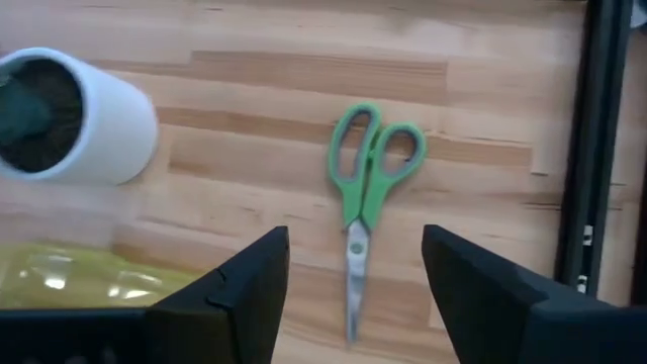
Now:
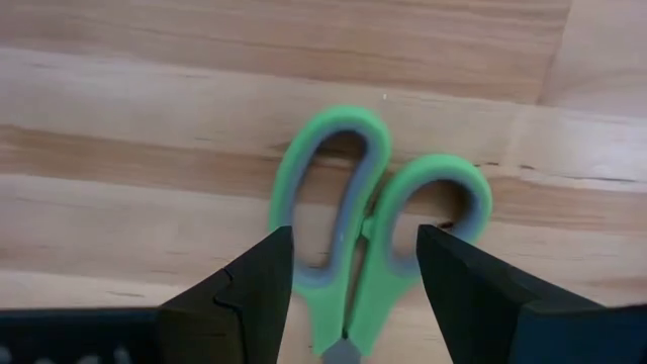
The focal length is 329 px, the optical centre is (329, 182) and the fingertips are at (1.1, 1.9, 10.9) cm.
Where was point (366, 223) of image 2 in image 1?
[370, 152]
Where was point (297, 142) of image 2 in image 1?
[343, 118]
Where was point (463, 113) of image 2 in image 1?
[412, 108]
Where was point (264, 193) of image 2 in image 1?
[327, 142]
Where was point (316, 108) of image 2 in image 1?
[352, 103]
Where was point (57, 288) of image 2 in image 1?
[222, 189]
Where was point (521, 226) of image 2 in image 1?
[443, 161]
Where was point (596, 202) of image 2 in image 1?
[478, 150]
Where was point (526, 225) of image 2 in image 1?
[445, 161]
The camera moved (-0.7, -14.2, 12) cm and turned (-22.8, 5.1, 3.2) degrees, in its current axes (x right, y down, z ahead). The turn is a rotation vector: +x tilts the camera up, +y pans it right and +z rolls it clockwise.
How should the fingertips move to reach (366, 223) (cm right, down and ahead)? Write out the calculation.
Same point in image 1: (370, 152)
Lens distortion: small
Corrected for the turn = (370, 152) rotated by (22.8, -5.1, -3.2) degrees = (338, 6)
Shift in y = 6 − 223 = -217 px
Pixels from centre = 6 − 182 = -176 px
Depth = (focal length × move down − pixels from centre × move ahead) / shift = (329 × (-14.2) − (-176) × 12) / (-217) = (-4671.8 − (-2112)) / (-217) = -2559.8 / (-217) = 11.8 cm
Right of the camera = (x − centre x) × depth / focal length = (366 − 329) × 11.8 / 329 = 1.3 cm
Down from the camera = (y − centre y) × depth / focal length = (223 − 182) × 11.8 / 329 = 1.5 cm
Offset = (right, down, depth) − fingertips = (1.3, 1.5, 11.8) − (1.1, 1.9, 10.9) = (0.2, -0.4, 0.9) cm
Between the fingers? maybe
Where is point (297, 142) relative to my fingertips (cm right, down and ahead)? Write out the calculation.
Same point in image 1: (343, 118)
Lens distortion: small
Corrected for the turn = (343, 118) rotated by (22.8, -5.1, -3.2) degrees = (305, -38)
Shift in y = -38 − 142 = -180 px
Pixels from centre = -38 − 182 = -220 px
Depth = (focal length × move down − pixels from centre × move ahead) / shift = (329 × (-14.2) − (-220) × 12) / (-180) = (-4671.8 − (-2640)) / (-180) = -2031.8 / (-180) = 11.3 cm
Right of the camera = (x − centre x) × depth / focal length = (297 − 329) × 11.3 / 329 = -1.1 cm
Down from the camera = (y − centre y) × depth / focal length = (142 − 182) × 11.3 / 329 = -1.4 cm
Offset = (right, down, depth) − fingertips = (-1.1, -1.4, 11.3) − (1.1, 1.9, 10.9) = (-2.2, -3.3, 0.4) cm
Between the fingers? no
